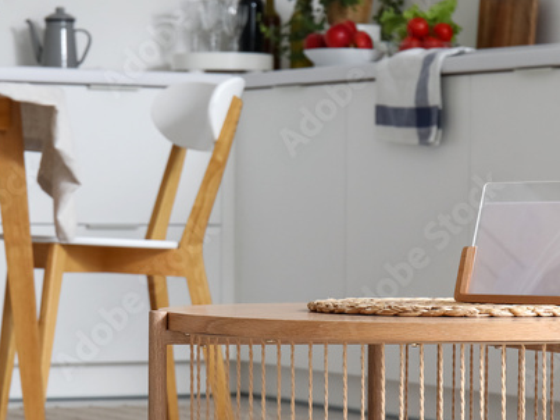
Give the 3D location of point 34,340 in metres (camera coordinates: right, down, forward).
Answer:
(-0.52, 0.28, 3.87)

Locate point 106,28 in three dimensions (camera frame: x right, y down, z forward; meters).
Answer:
(-0.56, -0.58, 5.94)

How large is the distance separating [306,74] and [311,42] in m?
0.25

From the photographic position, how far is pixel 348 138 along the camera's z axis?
511 centimetres

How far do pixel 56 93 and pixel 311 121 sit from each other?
60.7 inches

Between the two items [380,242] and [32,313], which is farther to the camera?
[380,242]

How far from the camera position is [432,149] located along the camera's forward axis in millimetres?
4742

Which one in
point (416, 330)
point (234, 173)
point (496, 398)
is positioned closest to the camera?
point (416, 330)

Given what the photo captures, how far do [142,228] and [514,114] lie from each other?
57.2 inches

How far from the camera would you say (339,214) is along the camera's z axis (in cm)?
517

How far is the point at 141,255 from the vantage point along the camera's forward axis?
420 cm

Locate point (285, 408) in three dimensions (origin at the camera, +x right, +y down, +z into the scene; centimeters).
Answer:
(2, 58, 536)

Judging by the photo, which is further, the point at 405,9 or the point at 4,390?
the point at 405,9

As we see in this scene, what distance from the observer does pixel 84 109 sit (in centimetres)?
536

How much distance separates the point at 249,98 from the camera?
567 cm

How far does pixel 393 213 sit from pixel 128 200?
0.92 metres

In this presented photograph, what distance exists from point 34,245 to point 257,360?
1688 millimetres

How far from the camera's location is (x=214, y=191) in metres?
4.26

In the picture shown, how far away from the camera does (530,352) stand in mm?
4431

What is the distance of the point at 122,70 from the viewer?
19.2ft

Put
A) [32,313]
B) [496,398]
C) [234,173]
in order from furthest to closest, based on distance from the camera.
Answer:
[234,173]
[496,398]
[32,313]

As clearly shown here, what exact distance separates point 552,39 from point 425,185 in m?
0.73
